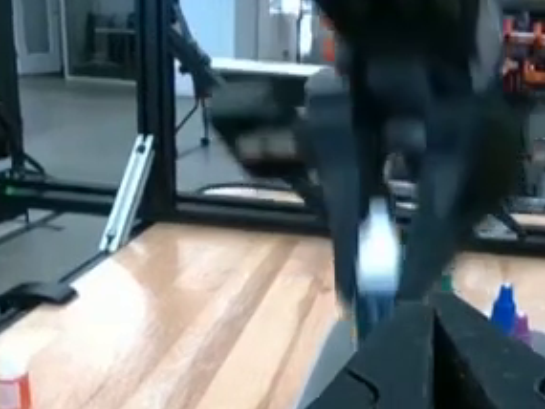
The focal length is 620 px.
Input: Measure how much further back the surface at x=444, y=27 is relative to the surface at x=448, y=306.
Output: 11.2 cm.
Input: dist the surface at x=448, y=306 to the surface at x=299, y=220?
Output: 66.9 cm.
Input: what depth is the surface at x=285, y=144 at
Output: 26.2 cm.
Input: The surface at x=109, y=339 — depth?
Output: 51.7 cm.
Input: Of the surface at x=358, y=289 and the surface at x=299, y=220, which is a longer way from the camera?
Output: The surface at x=299, y=220.
